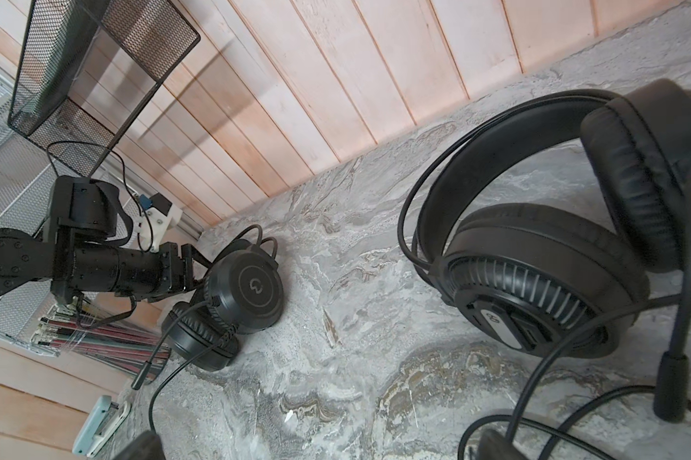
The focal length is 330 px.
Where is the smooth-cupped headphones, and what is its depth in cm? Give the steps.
Location: (240, 287)
Edge pixels: (204, 277), (263, 328)
Size in the image = √((263 − 204)² + (328 − 277)²) = 78 px
Real size ≈ 9.2 cm
Distance from the camera = focal length × real size / size in the image = 330 × 9.2 / 78 = 38.9 cm
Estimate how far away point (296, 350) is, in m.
0.38
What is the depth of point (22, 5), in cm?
52.9
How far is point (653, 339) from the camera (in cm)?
18.9
